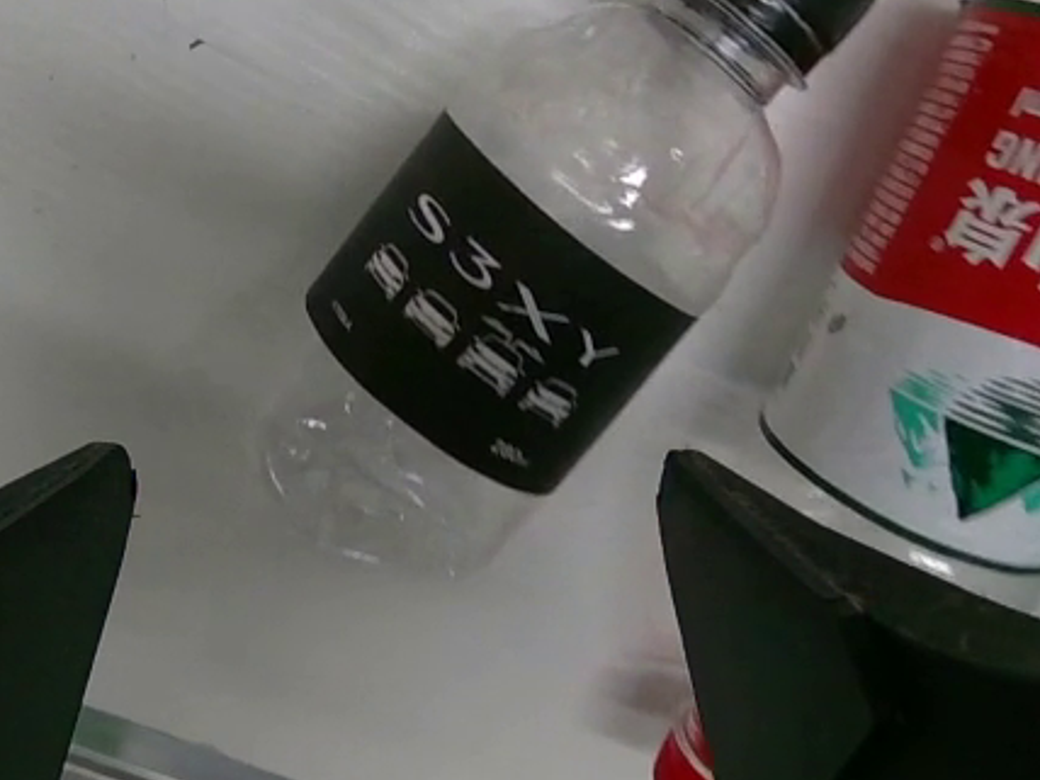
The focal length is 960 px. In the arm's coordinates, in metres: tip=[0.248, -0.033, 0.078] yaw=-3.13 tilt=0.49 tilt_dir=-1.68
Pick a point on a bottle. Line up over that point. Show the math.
Bottle: at (574, 212)
Going straight down, the gripper lands at: (386, 420)
Offset right in the picture: about 0.029 m
Offset up in the picture: about 0.038 m
Picture right, in the arm's axes = (cos(yaw), sin(yaw)) = (cos(-3.13), sin(-3.13)) = (-1.000, -0.012)
Picture up, in the arm's axes = (-sin(yaw), cos(yaw)) = (0.012, -1.000)
Move = offset right * picture right + offset up * picture up = 0.029 * (-1.000, -0.012) + 0.038 * (0.012, -1.000) = (-0.029, -0.038) m
Goal = tip + move = (0.248, -0.033) + (-0.029, -0.038) = (0.219, -0.071) m
Length of the move = sqrt((-0.029)^2 + (-0.038)^2) = 0.048 m
Already lined up (within 0.02 m)? 0.048 >= 0.02, so no
